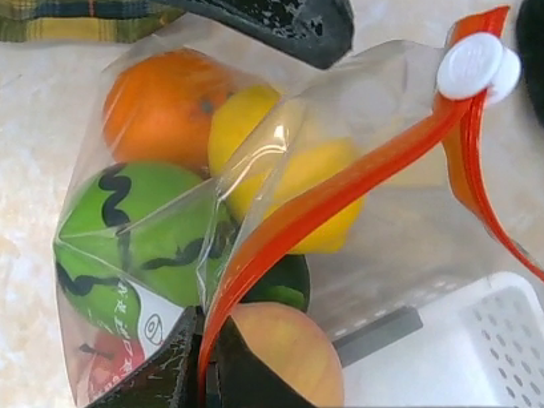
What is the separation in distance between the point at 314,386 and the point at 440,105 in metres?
0.126

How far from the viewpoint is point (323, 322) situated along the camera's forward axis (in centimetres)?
36.4

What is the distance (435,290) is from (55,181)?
272 millimetres

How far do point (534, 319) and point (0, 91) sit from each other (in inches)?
13.91

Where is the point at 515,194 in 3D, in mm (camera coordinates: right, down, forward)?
(173, -6, 389)

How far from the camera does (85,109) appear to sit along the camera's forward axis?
0.338 m

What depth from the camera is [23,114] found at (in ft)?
1.084

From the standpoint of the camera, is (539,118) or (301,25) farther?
(539,118)

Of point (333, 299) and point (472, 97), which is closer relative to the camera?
point (472, 97)

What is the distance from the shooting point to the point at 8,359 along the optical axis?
327mm

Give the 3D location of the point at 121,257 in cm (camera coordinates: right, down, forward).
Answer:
(-5.9, 2.1, 19.9)

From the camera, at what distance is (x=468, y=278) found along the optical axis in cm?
38.3

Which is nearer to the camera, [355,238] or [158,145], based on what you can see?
[158,145]

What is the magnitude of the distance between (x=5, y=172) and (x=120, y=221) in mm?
168

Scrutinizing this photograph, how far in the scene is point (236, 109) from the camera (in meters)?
0.242

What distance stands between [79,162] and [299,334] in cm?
19.4

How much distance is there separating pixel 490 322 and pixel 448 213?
0.260 ft

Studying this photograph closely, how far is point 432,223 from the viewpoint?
1.243 feet

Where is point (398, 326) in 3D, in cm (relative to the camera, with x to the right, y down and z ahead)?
(6.8, 6.7, 28.7)

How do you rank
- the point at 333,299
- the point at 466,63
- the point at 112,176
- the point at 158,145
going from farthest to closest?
the point at 333,299 > the point at 158,145 > the point at 112,176 > the point at 466,63

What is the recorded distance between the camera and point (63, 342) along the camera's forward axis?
331mm

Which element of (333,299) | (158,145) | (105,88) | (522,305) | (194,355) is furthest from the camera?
(333,299)

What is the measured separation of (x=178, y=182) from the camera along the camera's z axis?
22.3 centimetres
